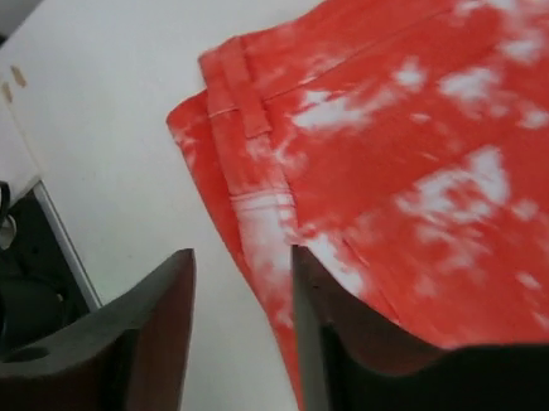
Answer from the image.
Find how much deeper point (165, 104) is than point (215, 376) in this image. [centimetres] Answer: 5.0
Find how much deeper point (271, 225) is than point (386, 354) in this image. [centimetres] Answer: 22.7
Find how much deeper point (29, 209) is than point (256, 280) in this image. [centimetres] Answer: 9.7
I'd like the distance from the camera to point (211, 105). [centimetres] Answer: 31.9
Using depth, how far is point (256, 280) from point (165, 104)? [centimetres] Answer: 15.5
